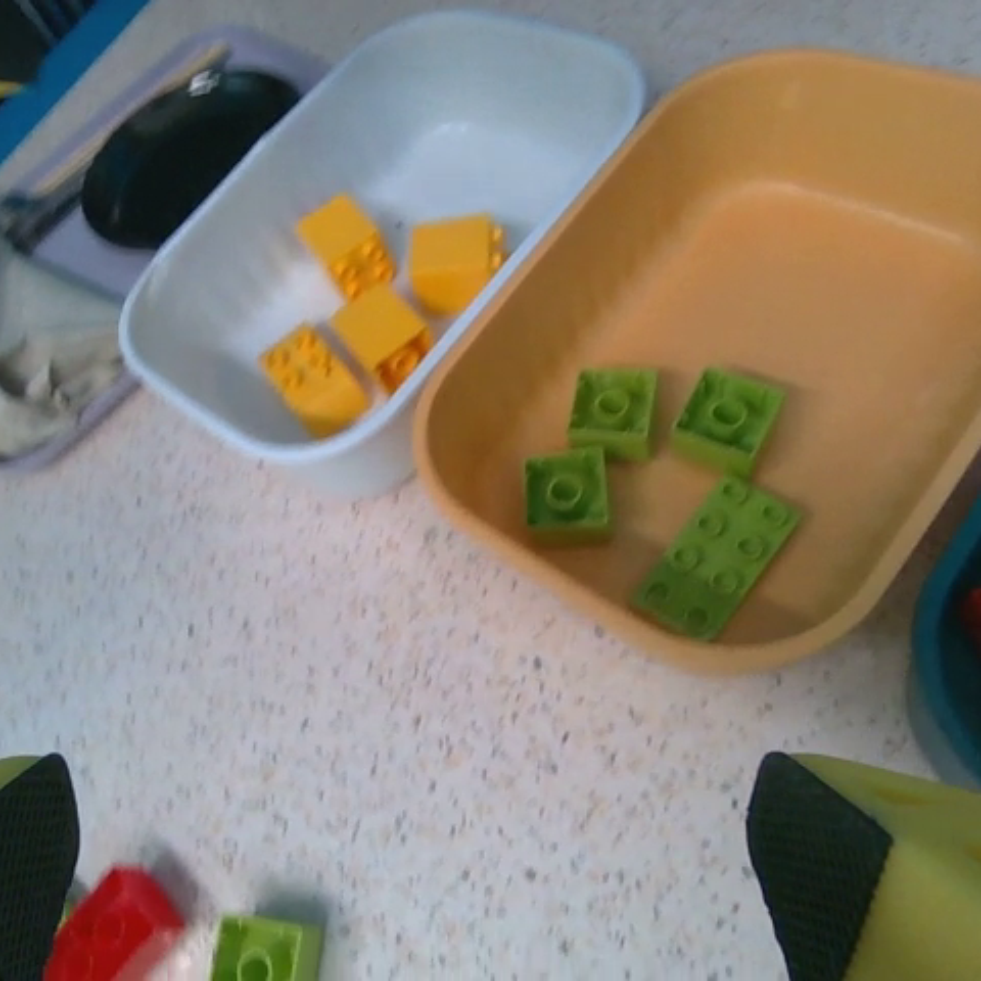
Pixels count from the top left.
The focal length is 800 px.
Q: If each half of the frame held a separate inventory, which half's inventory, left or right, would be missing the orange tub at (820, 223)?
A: left
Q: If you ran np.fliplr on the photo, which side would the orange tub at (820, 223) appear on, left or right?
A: left
